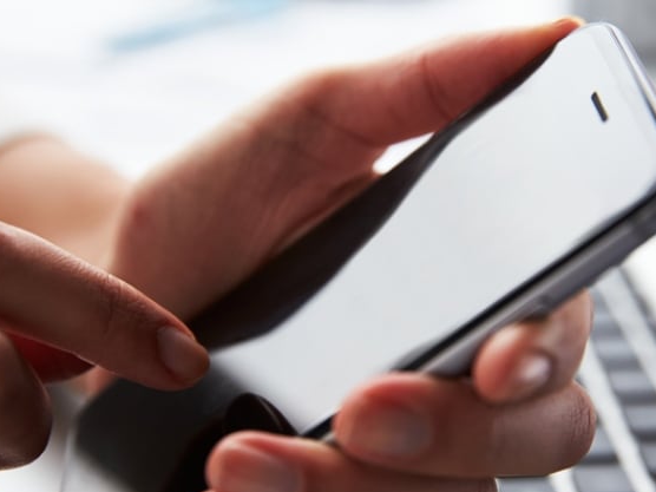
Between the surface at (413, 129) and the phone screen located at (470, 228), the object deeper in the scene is the surface at (413, 129).
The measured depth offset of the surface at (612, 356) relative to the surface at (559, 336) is 10.8 cm.
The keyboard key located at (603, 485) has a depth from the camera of 31.8 cm.
